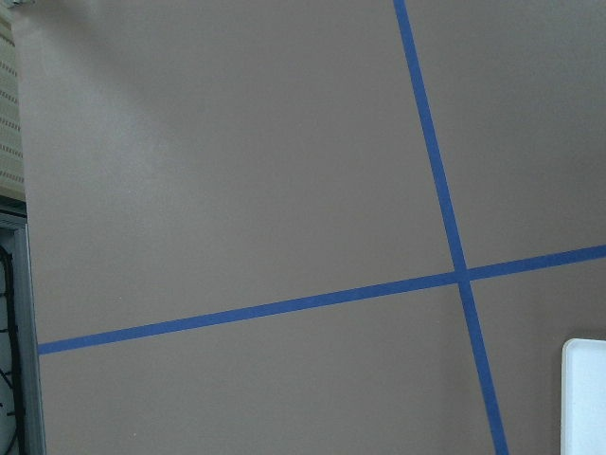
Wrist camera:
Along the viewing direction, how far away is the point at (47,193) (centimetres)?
around 43.8 cm
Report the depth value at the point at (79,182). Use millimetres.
around 435 mm
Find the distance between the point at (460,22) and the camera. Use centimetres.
around 40.2 cm
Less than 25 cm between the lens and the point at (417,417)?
no
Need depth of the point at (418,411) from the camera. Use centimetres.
around 36.1 cm
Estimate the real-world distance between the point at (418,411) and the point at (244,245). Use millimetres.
around 205 mm
